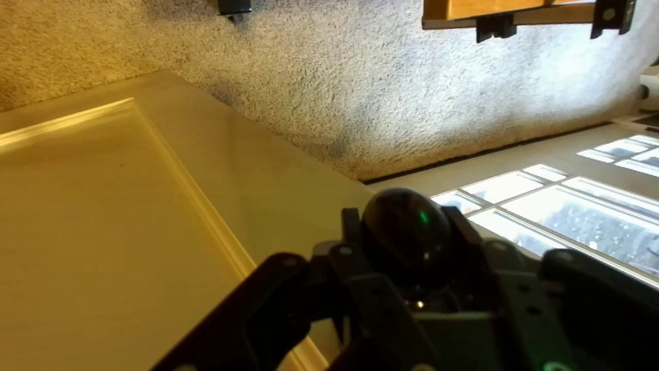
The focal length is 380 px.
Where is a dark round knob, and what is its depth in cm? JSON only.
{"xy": [410, 249], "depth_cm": 13.5}
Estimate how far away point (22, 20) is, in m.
0.761
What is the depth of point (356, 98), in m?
1.229
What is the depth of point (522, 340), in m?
0.077
